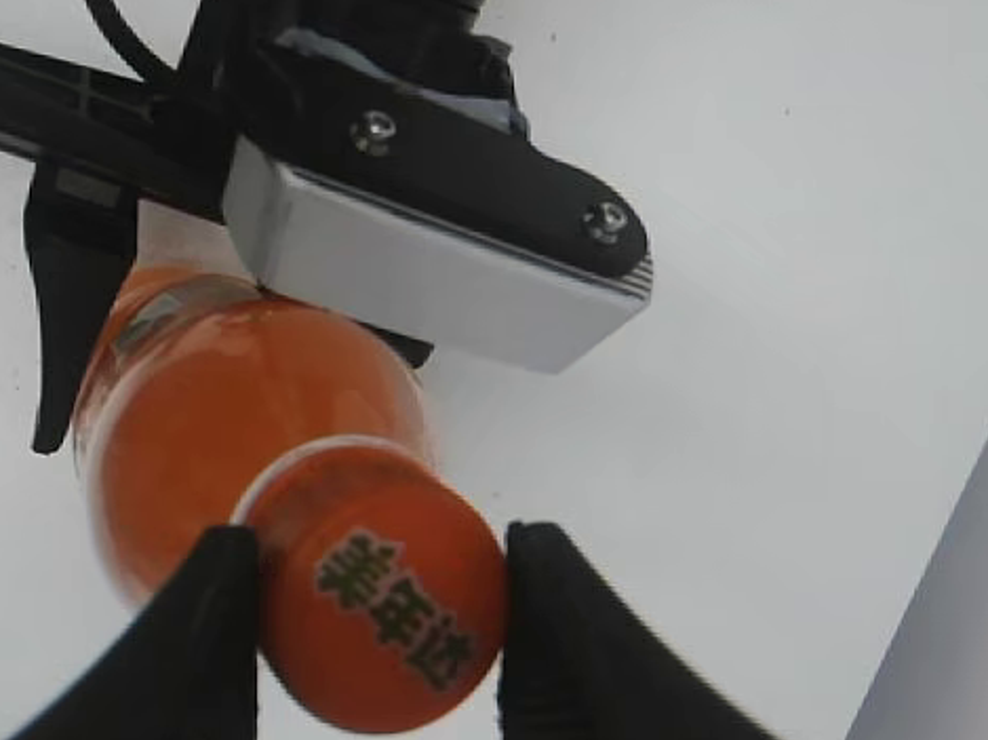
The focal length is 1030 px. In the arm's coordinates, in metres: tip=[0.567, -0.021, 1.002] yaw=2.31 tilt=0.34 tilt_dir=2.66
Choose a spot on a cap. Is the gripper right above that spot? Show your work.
Cap: at (384, 614)
Spot straight below the gripper: (384, 604)
Offset right in the picture ≈ -0.003 m
Offset up in the picture ≈ 0.006 m
Picture right, in the arm's axes = (cos(yaw), sin(yaw)) = (cos(2.31), sin(2.31)) = (-0.674, 0.739)
Picture up, in the arm's axes = (-sin(yaw), cos(yaw)) = (-0.739, -0.674)
Move = offset right × picture right + offset up × picture up = -0.003 × (-0.674, 0.739) + 0.006 × (-0.739, -0.674) = (-0.002, -0.006) m
Target = tip + move = (0.567, -0.021) + (-0.002, -0.006) = (0.565, -0.027) m
Length of the move = √((-0.002)² + (-0.006)²) = 0.006 m
Lined up (within 0.02 m)? 0.006 < 0.02, so yes
